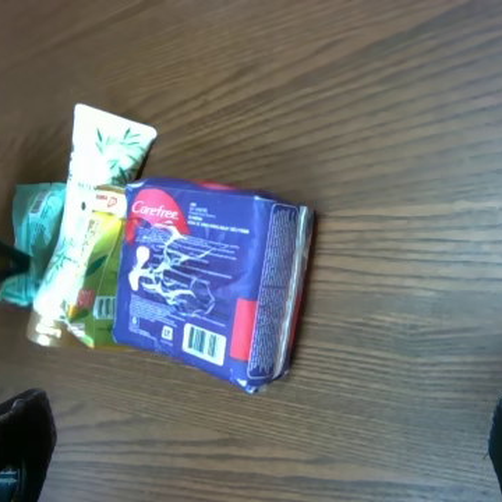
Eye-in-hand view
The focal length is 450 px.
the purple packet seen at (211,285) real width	0.134 meters
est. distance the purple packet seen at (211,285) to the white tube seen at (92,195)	0.159 meters
